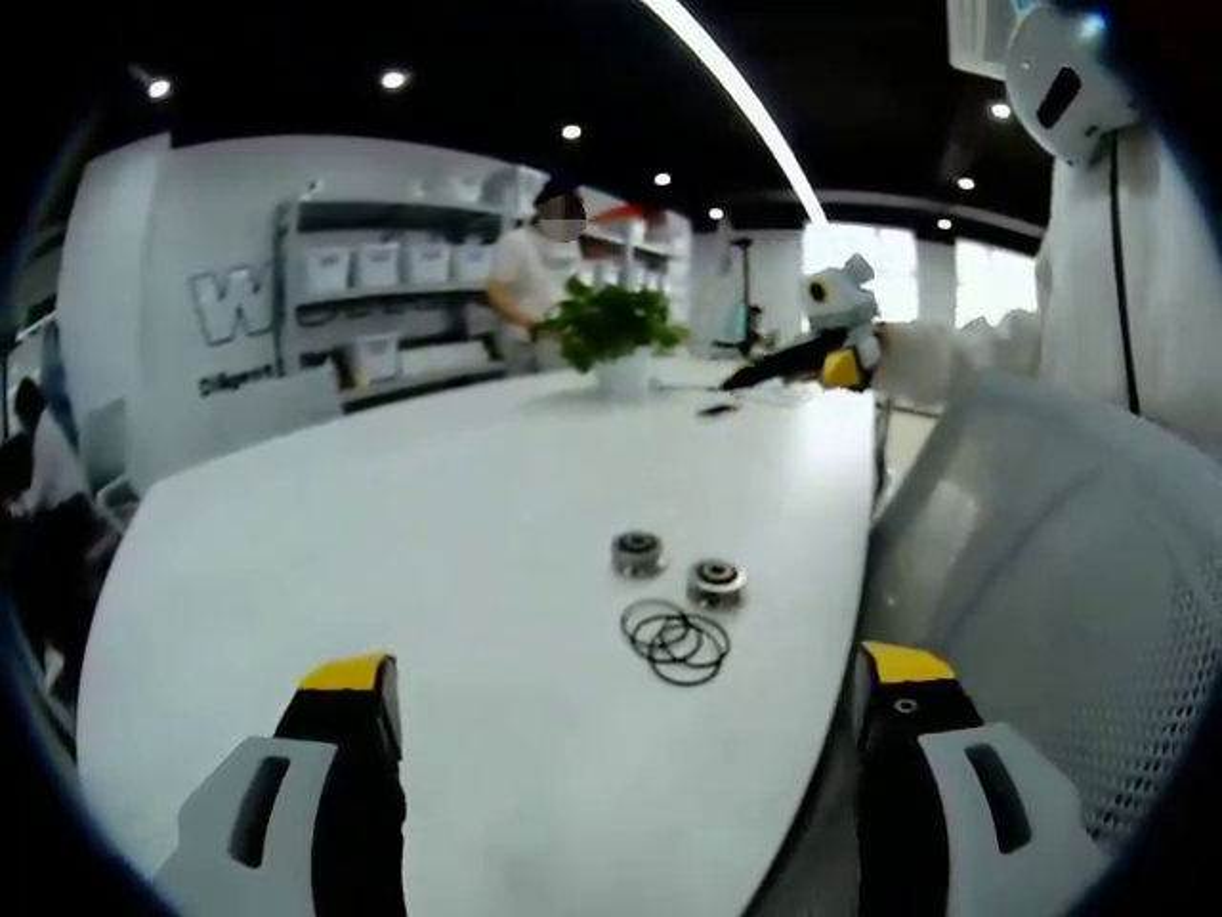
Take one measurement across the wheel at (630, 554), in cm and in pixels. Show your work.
Actual size ~ 3.8 cm
Opposite edges: (611, 554), (661, 554)
Size in pixels = 661 - 611 = 50 px
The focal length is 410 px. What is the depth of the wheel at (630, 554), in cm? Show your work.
Distance from the camera = focal length * actual size / size in pixels = 410 * 3.8 / 50 = 31.2 cm
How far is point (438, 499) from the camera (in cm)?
43.1
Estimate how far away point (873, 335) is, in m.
0.33
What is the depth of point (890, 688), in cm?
7.1
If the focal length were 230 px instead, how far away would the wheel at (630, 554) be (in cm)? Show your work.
Distance from the camera = focal length * actual size / size in pixels = 230 * 3.8 / 50 = 17.5 cm
